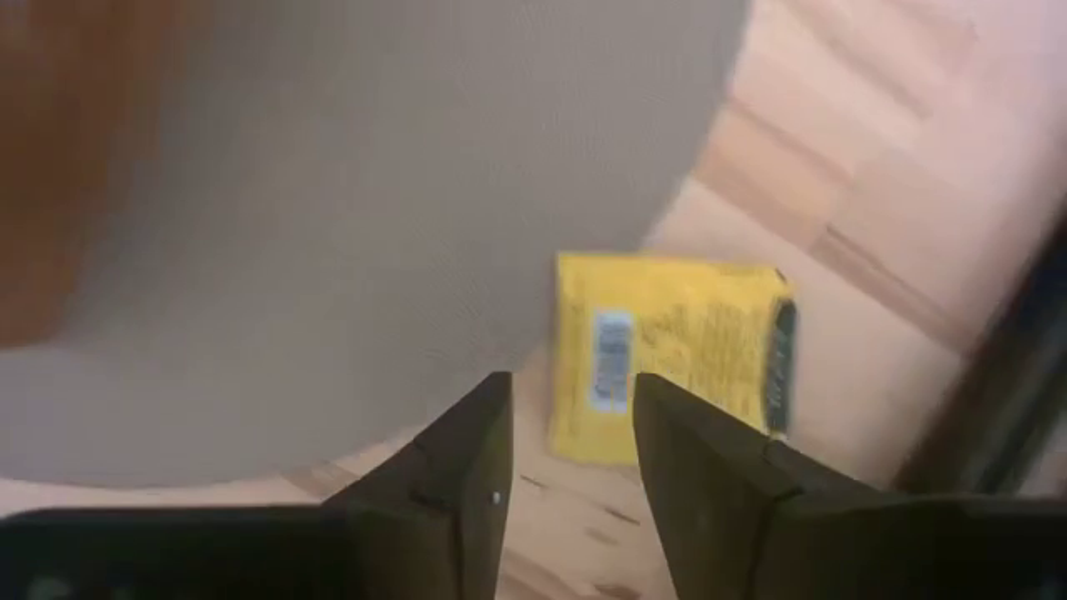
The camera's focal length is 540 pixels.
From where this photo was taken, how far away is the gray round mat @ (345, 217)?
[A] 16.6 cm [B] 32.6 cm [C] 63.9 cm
A

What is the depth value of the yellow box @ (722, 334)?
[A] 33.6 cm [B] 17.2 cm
B

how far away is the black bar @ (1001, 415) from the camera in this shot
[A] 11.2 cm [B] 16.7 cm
B

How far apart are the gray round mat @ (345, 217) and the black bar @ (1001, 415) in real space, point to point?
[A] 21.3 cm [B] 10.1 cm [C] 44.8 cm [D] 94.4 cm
A

